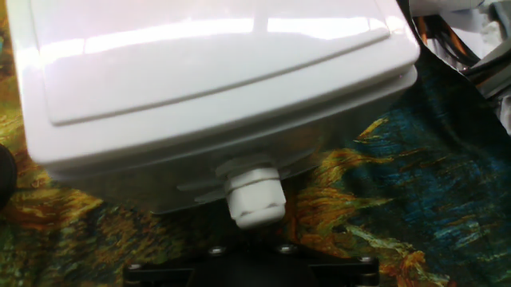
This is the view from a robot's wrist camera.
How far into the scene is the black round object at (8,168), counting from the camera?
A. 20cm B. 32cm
B.
